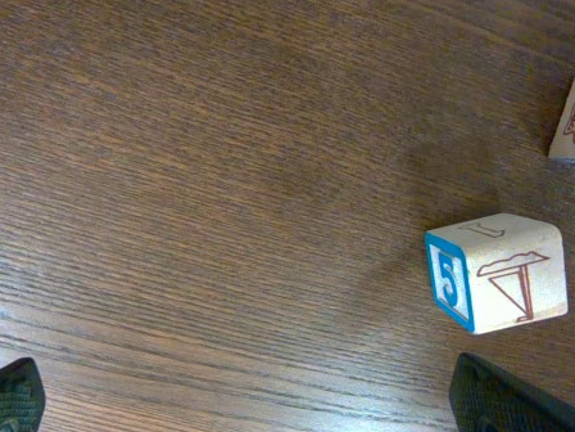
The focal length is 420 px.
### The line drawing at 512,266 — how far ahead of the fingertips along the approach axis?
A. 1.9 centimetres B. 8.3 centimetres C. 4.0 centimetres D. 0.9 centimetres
C

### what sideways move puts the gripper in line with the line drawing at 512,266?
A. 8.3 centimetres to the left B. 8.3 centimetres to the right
B

